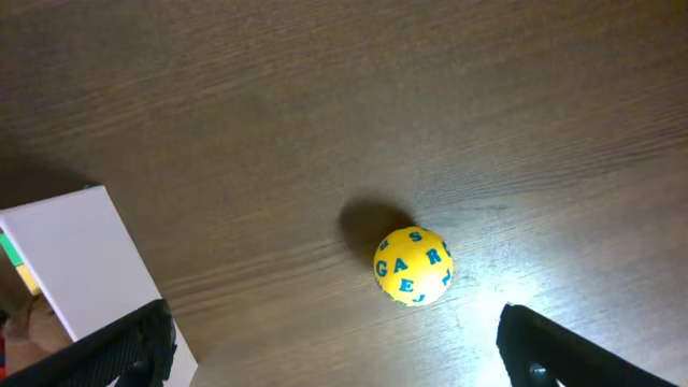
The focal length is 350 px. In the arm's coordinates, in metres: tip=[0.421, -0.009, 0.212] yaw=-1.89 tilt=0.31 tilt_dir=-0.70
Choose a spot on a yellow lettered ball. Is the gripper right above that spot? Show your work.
Yellow lettered ball: at (414, 262)
Spot straight below the gripper: (313, 197)
Gap right in the image ≈ 0.074 m
Gap up in the image ≈ -0.042 m
Image right, in the arm's axes = (cos(yaw), sin(yaw)) = (cos(-1.89), sin(-1.89)) = (-0.314, -0.949)
Image up, in the arm's axes = (-sin(yaw), cos(yaw)) = (0.949, -0.314)
Move = gap right × image right + gap up × image up = 0.074 × (-0.314, -0.949) + (-0.042) × (0.949, -0.314) = (-0.063, -0.057) m
Target = tip + move = (0.421, -0.009) + (-0.063, -0.057) = (0.358, -0.066) m
Length of the move = √((-0.063)² + (-0.057)²) = 0.085 m
Lined up (within 0.02 m)? 0.085 ≥ 0.02, so no
